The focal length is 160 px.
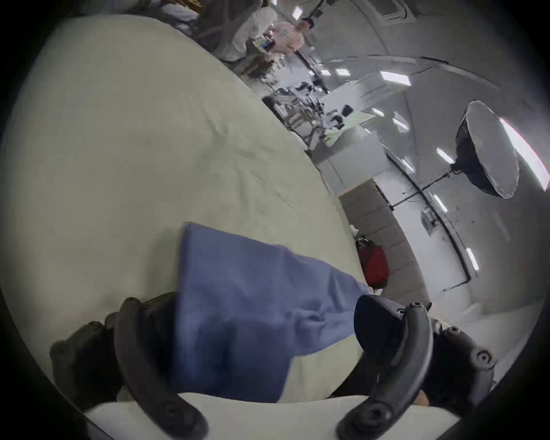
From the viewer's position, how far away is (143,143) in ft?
0.343

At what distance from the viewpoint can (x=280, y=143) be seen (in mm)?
543

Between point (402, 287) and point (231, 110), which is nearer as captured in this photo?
point (231, 110)

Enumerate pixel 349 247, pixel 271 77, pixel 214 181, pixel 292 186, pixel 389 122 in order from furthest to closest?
pixel 389 122 > pixel 271 77 > pixel 349 247 > pixel 292 186 > pixel 214 181

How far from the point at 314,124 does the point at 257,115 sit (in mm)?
2993

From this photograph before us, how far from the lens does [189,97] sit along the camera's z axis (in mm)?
194

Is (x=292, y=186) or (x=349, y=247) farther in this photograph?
(x=349, y=247)

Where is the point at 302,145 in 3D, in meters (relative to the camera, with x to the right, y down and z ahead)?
(0.529, -1.434, 2.899)

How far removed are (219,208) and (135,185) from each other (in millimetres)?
83

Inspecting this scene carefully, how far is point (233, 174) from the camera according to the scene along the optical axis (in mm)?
205

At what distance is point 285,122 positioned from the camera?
352.7cm

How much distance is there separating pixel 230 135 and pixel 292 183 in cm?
20.8

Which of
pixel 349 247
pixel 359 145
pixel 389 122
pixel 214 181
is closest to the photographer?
pixel 214 181

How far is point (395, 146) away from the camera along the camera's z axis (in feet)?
18.725

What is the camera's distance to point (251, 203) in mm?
209

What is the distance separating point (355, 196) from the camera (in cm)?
130.0

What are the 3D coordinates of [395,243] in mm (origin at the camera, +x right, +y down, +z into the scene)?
(816, 154, 914)

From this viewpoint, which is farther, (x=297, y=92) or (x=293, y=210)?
(x=297, y=92)

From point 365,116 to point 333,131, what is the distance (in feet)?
3.930

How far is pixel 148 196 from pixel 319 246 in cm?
33.8

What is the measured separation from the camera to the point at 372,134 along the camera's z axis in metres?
2.625

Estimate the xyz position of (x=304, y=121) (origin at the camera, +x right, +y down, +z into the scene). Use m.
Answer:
(0.684, -2.332, 3.369)

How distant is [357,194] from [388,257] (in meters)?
0.617
